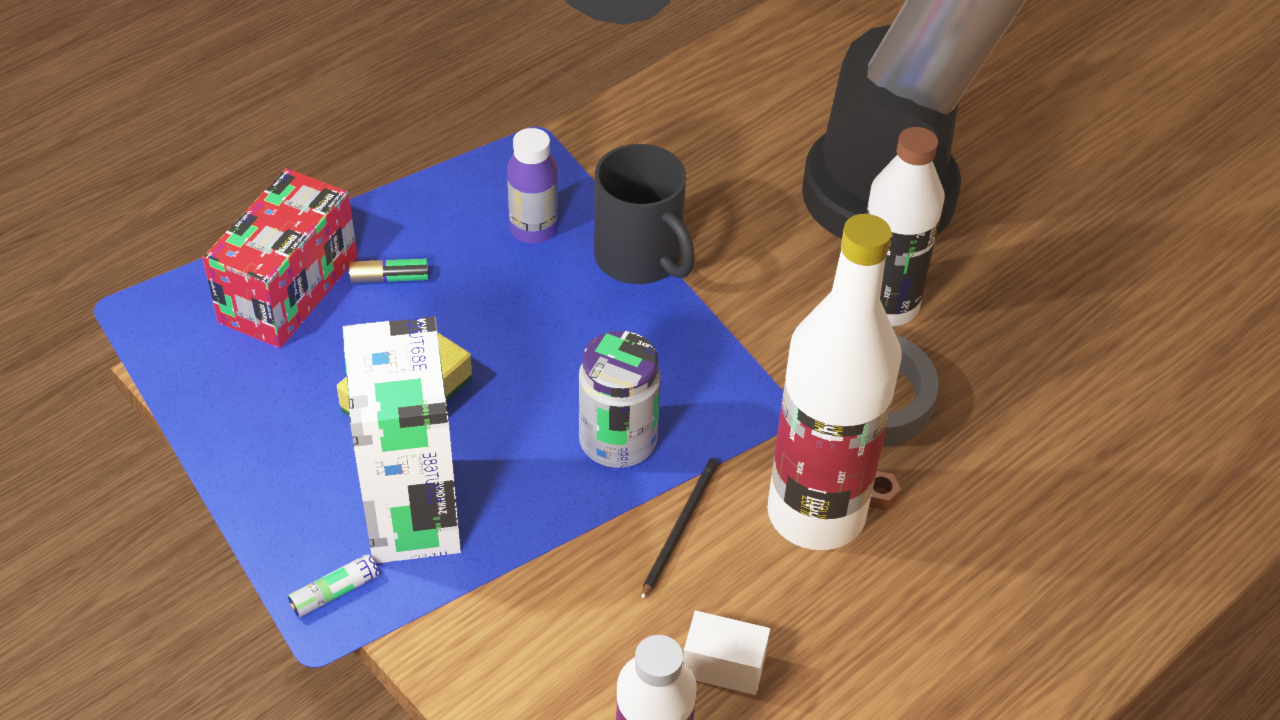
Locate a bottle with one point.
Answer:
[837,400]

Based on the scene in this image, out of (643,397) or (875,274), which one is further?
(643,397)

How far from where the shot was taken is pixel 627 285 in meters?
1.45

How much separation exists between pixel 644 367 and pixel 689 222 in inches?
11.02

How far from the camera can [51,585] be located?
2.08 m

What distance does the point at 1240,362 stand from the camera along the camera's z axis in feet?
4.64

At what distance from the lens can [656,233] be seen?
4.627ft

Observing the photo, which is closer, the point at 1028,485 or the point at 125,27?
the point at 1028,485

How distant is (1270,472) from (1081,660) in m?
0.25

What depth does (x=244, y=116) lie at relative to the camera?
8.666 ft

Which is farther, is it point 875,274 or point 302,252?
point 302,252

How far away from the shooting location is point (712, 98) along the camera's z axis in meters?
1.61

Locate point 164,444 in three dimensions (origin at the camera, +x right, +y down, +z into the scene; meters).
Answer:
(-0.621, 0.110, 2.220)

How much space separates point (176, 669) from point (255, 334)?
756 mm

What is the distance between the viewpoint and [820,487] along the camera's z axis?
1222 mm

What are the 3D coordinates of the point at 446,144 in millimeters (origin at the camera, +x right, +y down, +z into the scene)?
(-297, -331, 2612)

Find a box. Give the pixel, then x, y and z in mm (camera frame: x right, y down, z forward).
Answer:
(281,257), at (-285, -81, 1352)

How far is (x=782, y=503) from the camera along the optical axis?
1263 millimetres

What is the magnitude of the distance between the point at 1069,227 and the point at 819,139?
23.6 centimetres
